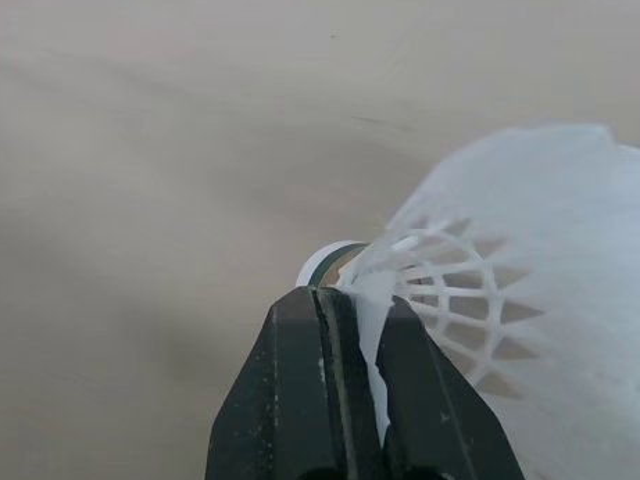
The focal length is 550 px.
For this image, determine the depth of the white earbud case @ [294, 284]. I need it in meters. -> can't see any white earbud case
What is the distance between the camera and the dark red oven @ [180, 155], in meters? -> dark red oven not found
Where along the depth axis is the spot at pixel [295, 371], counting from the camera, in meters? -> 0.07 m
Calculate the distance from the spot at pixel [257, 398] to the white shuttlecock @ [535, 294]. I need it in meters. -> 0.07 m
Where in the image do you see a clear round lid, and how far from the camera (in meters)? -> clear round lid not found
